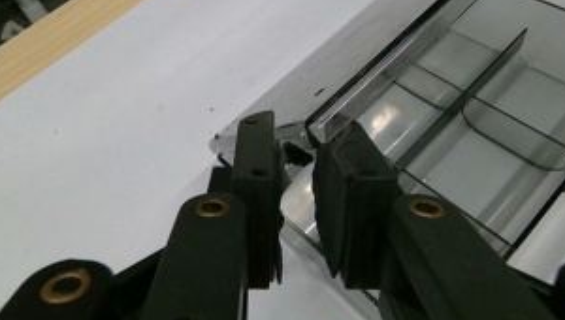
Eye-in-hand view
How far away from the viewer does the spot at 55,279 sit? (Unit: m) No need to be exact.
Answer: approx. 0.06 m
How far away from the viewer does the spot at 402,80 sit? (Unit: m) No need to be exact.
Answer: approx. 0.26 m
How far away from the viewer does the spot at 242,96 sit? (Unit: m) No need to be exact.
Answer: approx. 0.27 m
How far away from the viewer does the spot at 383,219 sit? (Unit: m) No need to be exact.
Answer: approx. 0.08 m
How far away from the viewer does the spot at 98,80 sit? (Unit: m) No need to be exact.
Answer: approx. 0.30 m
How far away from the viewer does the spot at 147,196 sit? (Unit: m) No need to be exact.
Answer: approx. 0.25 m
